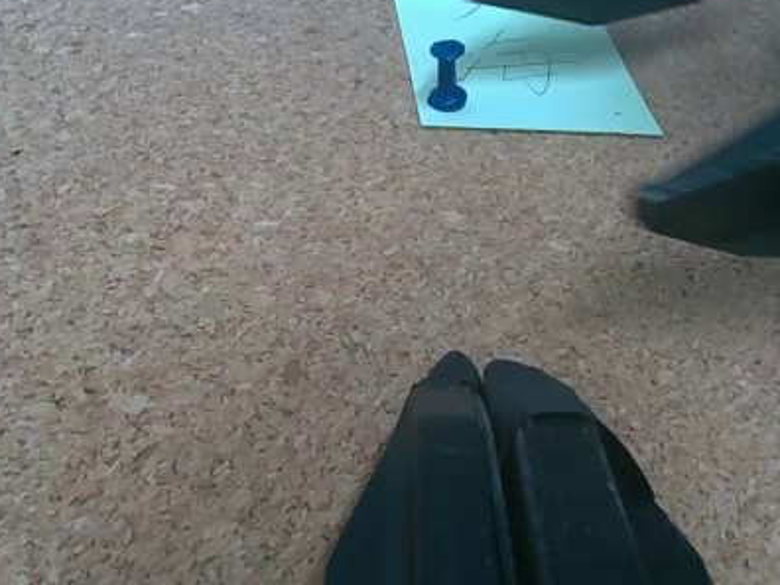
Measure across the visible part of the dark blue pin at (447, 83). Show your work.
Real size: about 1.4 cm
Endpoints: (447, 40), (447, 111)
Size in pixels = 111 - 40 = 71 px
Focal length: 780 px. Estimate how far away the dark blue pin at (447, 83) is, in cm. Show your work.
Distance from the camera = focal length * real size / size in pixels = 780 * 1.4 / 71 = 15.4 cm
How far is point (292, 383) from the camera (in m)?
0.109
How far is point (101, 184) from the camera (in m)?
0.131
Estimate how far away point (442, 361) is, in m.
0.110
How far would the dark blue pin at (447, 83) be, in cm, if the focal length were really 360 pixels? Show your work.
Distance from the camera = focal length * real size / size in pixels = 360 * 1.4 / 71 = 7.1 cm
